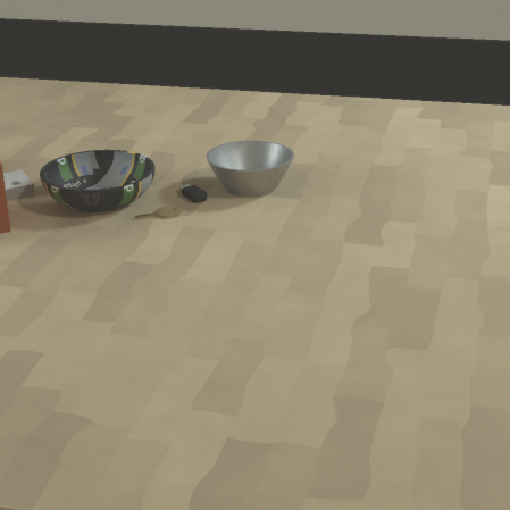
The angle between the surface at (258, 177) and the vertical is 26°.
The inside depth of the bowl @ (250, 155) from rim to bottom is 4 cm.
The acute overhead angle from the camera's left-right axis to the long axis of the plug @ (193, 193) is 58°.
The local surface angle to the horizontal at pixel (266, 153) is 63°.
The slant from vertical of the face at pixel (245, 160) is 29°.
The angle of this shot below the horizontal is 26°.
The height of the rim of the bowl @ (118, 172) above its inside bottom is 3 cm.
